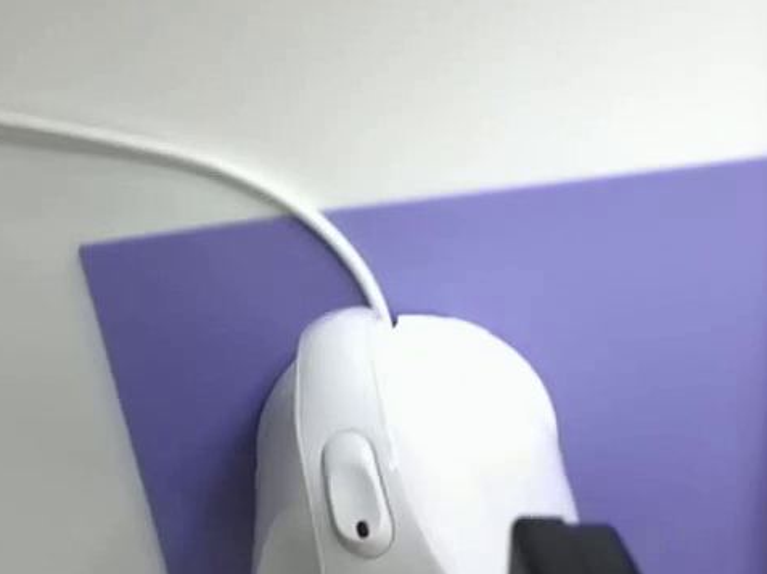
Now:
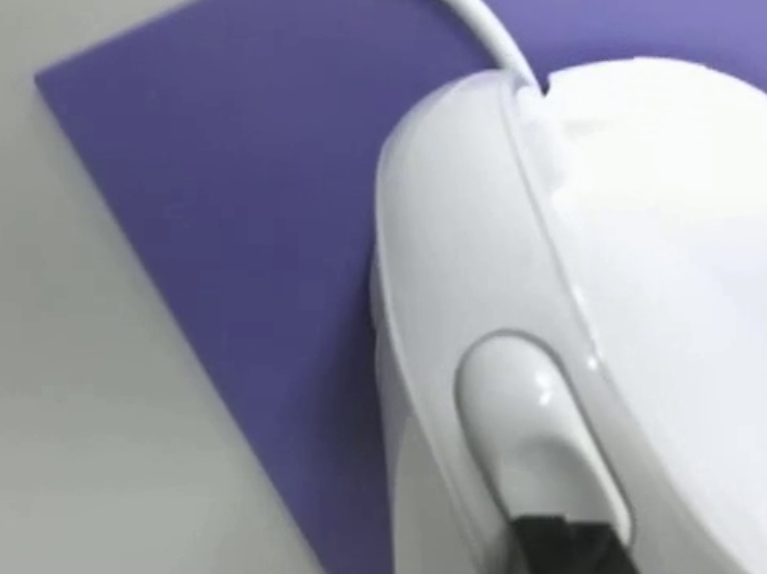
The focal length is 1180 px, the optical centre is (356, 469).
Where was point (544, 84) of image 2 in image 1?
[394, 321]
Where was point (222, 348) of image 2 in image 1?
[150, 440]
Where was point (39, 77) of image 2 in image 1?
[82, 248]
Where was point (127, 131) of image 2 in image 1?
[128, 293]
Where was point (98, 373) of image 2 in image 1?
[58, 441]
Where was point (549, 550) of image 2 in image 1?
on the gripper
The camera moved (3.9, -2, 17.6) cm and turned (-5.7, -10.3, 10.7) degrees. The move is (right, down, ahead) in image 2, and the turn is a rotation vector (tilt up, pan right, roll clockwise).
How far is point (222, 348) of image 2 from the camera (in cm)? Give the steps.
Match in image 1: (150, 440)
Lens distortion: small
Corrected for the turn = (150, 440) rotated by (5.7, 10.3, -10.7) degrees = (350, 342)
Shift in x = 350 - 222 = 128 px
Pixels from centre = 350 - 356 = -6 px
Depth = (focal length * move right - pixels from centre * move ahead) / shift = (1180 * 3.9 - (-6) * 17.6) / 128 = (4602 - (-105.6)) / 128 = 4707.6 / 128 = 36.8 cm
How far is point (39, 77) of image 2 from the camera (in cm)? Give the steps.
Match in image 1: (82, 248)
Lens distortion: small
Corrected for the turn = (82, 248) rotated by (5.7, 10.3, -10.7) degrees = (248, 168)
Shift in x = 248 - 39 = 209 px
Pixels from centre = 248 - 356 = -108 px
Depth = (focal length * move right - pixels from centre * move ahead) / shift = (1180 * 3.9 - (-108) * 17.6) / 209 = (4602 - (-1900.8)) / 209 = 6502.8 / 209 = 31.1 cm
